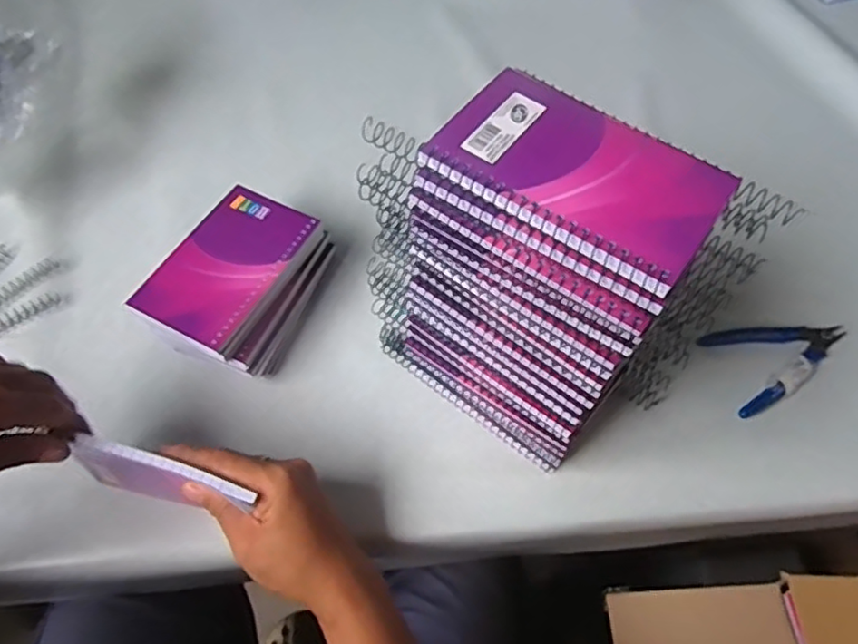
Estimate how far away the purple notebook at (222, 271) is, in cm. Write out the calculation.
Edges: (275, 201), (173, 333)
Actual span parallel to the image plane ≈ 12.3 cm
Span in pixels = sqrt((275 - 173)^2 + (333 - 201)^2) = 167 px
Focal length ≈ 620 px
Depth = focal length * actual span / span in pixels = 620 * 12.3 / 167 = 45.7 cm
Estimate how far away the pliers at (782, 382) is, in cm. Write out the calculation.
Edges: (697, 339), (840, 339)
Actual span parallel to the image plane ≈ 11.1 cm
Span in pixels = 840 - 697 = 143 px
Depth = focal length * actual span / span in pixels = 620 * 11.1 / 143 = 48.1 cm
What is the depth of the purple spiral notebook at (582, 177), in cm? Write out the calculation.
Edges: (470, 101), (708, 233)
Actual span parallel to the image plane ≈ 12.8 cm
Span in pixels = sqrt((708 - 470)^2 + (233 - 101)^2) = 272 px
Depth = focal length * actual span / span in pixels = 620 * 12.8 / 272 = 29.2 cm
